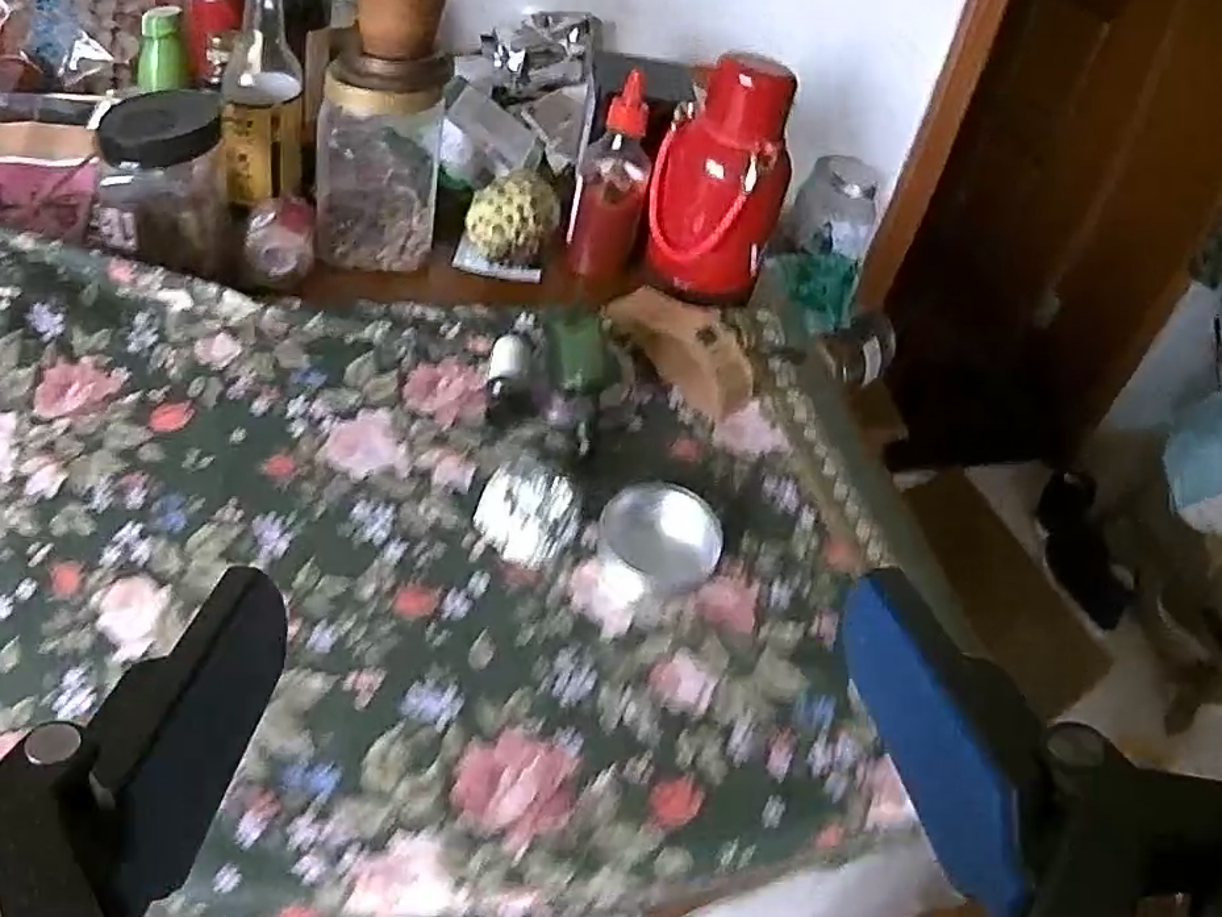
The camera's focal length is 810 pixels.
Carrying the brown box at (x=701, y=346) to the dark floral cloth at (x=63, y=517) means a horizontal move to the left in the frame.
In the frame, the crumpled silvery wad relative to the red thermos is on the left.
To place the round metal tin at (x=658, y=540) at the dark floral cloth at (x=63, y=517), the robot would have to move it horizontally to the left in the image.
Compared with the red thermos, the dark floral cloth at (x=63, y=517) is, in distance from the camera, closer.
Vertical direction of the red thermos from the dark floral cloth at (x=63, y=517) in the frame: up
For the dark floral cloth at (x=63, y=517) versus the brown box at (x=701, y=346) in the camera frame, the vertical direction is down.
